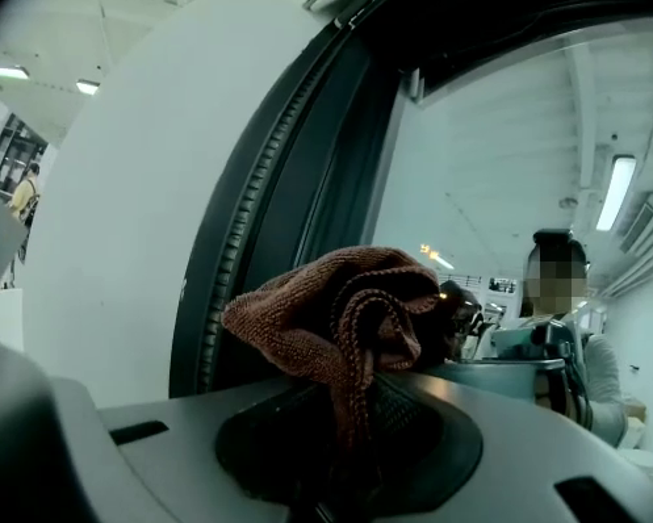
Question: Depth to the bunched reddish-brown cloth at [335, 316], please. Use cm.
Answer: The camera is 8.5 cm from the bunched reddish-brown cloth at [335, 316].

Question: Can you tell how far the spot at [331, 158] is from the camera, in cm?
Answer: 28.5 cm or so.

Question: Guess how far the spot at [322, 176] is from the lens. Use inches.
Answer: Looks like 11.0 in.

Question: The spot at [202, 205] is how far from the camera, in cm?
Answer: Roughly 24.1 cm from the viewpoint.

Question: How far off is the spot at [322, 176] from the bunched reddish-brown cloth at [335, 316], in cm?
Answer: About 24.4 cm apart.

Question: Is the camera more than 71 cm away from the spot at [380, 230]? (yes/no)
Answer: no

